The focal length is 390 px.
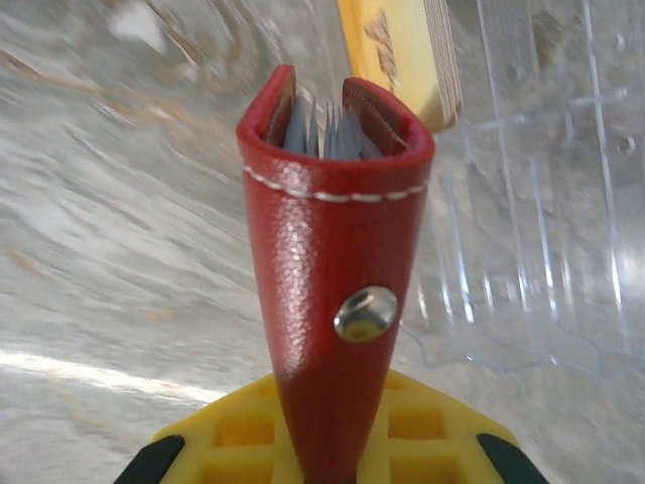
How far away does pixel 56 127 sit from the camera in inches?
6.52

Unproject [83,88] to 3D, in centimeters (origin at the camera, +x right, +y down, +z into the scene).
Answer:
(-10.3, -6.6, 16.6)

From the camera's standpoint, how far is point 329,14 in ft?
0.60

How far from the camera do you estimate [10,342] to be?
170mm

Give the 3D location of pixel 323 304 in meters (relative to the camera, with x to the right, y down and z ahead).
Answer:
(0.000, 0.007, 0.047)

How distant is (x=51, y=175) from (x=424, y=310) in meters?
0.18

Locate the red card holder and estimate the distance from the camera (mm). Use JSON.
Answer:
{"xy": [333, 252], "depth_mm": 44}

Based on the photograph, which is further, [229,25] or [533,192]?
[533,192]

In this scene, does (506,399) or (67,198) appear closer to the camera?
(67,198)

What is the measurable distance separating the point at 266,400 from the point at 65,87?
164 mm

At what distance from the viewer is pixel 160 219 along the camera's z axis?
0.18 metres

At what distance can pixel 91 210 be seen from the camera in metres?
0.17

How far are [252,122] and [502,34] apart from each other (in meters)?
0.20

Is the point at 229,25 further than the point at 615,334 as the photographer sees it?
No

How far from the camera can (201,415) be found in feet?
0.23

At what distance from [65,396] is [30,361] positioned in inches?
0.85

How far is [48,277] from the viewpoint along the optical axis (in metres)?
0.17

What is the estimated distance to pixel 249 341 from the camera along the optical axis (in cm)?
19.0
